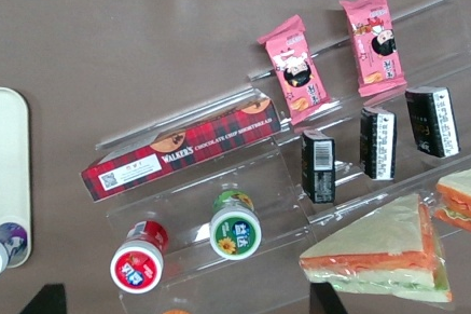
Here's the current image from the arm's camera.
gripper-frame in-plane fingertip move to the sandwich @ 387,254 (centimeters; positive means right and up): [16.3, -7.5]
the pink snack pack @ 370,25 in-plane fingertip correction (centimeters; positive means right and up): [19.1, 15.1]
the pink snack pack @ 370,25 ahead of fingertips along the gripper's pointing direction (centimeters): 36.6
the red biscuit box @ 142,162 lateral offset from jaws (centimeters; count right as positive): -7.9
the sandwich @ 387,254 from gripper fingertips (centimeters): 28.1
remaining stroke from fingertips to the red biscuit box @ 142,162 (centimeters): 32.8
